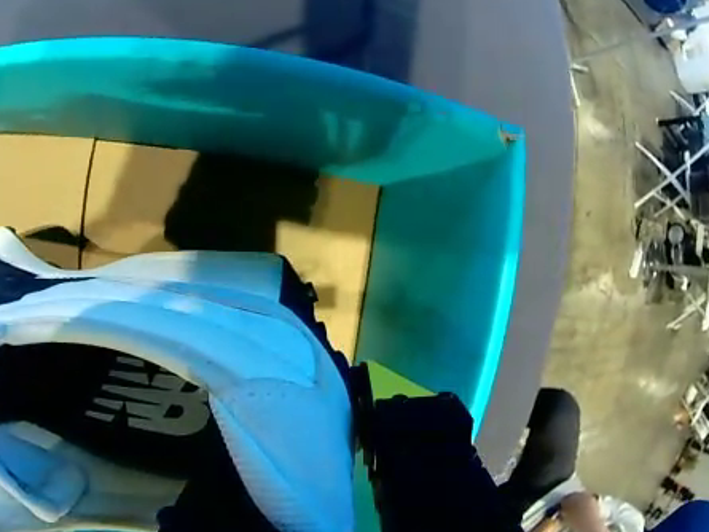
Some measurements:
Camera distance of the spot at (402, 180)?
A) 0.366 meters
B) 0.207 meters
B)
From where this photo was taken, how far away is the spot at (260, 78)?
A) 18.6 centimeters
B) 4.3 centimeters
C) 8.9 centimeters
C)
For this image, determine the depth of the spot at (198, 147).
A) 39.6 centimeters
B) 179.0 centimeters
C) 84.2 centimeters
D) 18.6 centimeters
D)
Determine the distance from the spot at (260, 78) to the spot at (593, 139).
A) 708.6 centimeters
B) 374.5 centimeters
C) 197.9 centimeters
C)
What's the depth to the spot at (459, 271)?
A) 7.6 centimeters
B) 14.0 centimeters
B)
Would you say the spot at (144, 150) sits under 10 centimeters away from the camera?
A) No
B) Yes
A)
